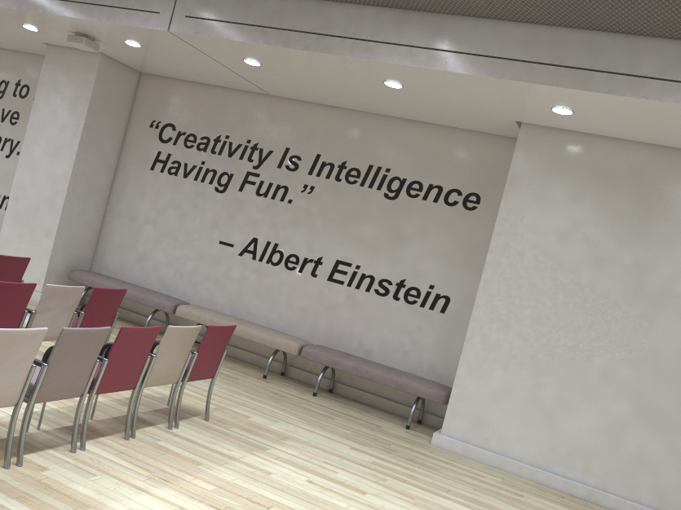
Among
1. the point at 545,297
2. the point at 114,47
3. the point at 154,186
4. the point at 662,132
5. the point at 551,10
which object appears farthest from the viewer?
the point at 154,186

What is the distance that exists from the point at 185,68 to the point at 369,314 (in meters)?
3.94

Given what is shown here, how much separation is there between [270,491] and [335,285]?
169 inches

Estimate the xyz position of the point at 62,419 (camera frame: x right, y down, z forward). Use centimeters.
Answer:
(-210, 124, 542)

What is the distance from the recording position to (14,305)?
221 inches

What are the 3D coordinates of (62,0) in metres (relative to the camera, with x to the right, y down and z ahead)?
(-3.14, -2.88, 8.11)

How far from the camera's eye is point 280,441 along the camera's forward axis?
248 inches

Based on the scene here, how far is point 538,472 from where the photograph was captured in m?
7.18

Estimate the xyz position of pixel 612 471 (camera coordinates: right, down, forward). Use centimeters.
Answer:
(261, 208, 700)

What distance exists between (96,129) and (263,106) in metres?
2.39

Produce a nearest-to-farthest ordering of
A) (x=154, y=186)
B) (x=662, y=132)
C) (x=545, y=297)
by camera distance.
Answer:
(x=662, y=132), (x=545, y=297), (x=154, y=186)

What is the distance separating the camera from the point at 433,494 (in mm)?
5953

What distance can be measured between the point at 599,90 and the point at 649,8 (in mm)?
782

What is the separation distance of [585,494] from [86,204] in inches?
291

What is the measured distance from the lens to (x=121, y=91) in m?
10.3

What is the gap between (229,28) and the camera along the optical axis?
23.6ft

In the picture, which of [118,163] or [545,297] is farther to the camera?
[118,163]

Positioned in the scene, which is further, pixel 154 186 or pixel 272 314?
pixel 154 186

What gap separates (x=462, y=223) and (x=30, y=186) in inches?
235

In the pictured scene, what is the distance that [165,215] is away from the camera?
33.4ft

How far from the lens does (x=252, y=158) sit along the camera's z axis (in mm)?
9724

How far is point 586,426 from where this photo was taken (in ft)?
23.3

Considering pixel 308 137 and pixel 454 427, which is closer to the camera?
pixel 454 427
